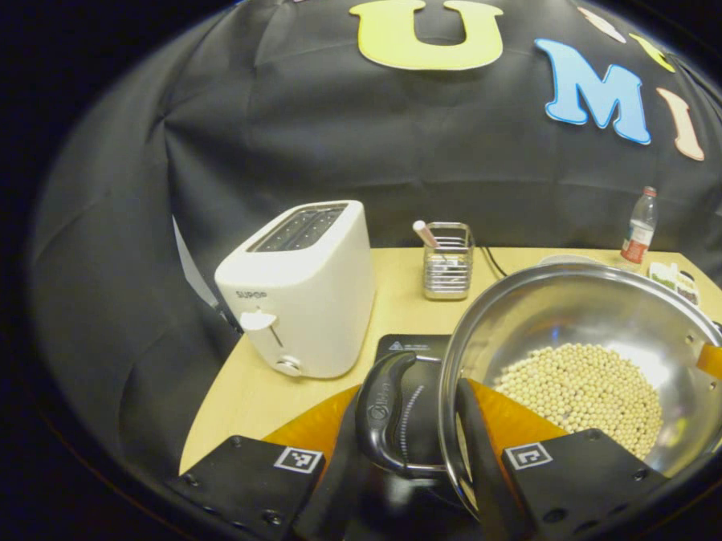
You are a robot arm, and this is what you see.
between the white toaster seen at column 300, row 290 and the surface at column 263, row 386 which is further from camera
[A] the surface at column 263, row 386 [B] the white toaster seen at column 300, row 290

[A]

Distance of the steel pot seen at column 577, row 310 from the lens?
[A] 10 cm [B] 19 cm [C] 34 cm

[B]

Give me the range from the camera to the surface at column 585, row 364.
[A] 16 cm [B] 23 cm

[A]

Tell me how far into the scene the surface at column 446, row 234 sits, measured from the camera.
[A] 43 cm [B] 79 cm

[A]

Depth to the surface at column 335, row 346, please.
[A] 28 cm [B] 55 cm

[A]

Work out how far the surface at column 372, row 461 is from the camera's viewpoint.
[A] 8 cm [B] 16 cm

[A]

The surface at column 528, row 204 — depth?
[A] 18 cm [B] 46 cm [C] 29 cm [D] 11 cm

[B]

